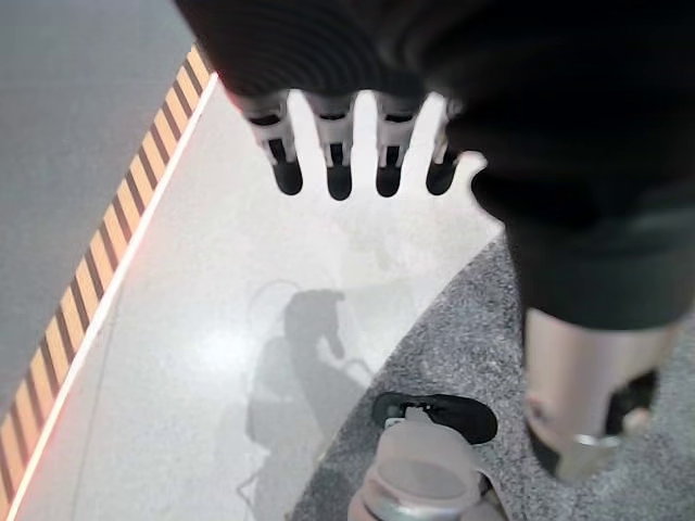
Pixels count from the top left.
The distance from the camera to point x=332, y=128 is 7.0 in.
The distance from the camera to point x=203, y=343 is 26.4 in.
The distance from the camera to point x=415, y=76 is 3.8 in.
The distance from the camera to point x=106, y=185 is 31.0 in.
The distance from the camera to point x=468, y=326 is 23.9 in.
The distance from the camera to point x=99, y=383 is 26.6 in.
